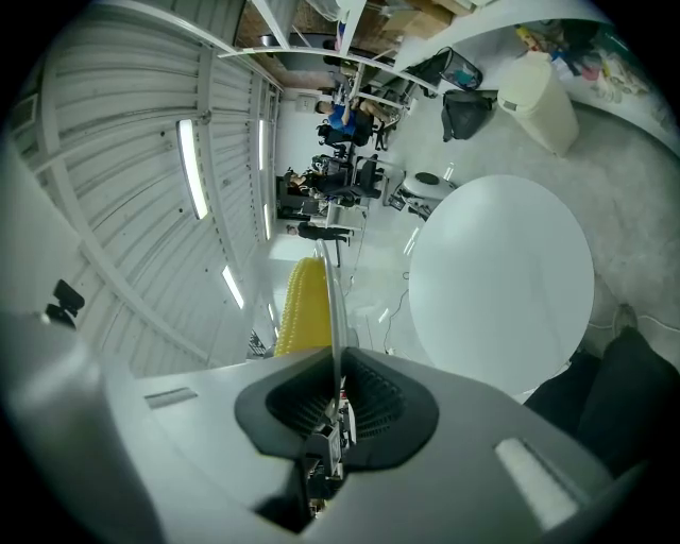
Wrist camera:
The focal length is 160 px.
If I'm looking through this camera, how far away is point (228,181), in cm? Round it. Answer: 256cm, roughly.
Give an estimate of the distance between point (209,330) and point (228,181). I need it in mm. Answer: About 2890mm, straight-line.
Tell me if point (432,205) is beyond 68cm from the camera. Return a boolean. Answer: true
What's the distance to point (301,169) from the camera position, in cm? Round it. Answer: That's 439cm.
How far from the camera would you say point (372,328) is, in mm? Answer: Around 2272mm.
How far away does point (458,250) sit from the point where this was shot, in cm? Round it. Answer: 34cm or so.
